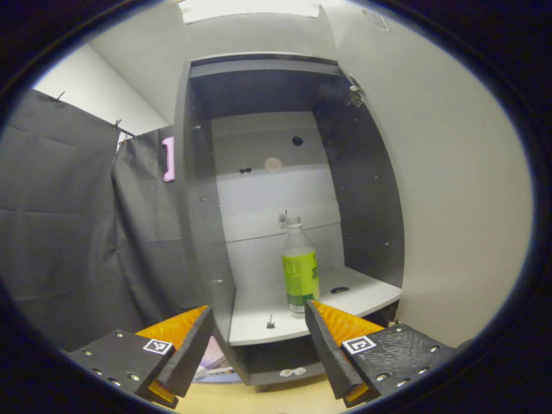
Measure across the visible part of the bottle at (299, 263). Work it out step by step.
Real size: about 6.4 cm
Opposite edges: (282, 266), (317, 261)
Size in the image = sqrt((317 - 282)^2 + (266 - 261)^2) = 35 px
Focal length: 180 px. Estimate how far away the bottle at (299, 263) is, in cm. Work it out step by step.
Distance = focal length * real size / size in the image = 180 * 6.4 / 35 = 32.9 cm
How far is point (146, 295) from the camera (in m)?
0.79
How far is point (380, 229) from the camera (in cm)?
37.1
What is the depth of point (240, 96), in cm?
45.1
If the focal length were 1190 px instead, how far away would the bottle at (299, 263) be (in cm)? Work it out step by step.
Distance = focal length * real size / size in the image = 1190 * 6.4 / 35 = 217.6 cm
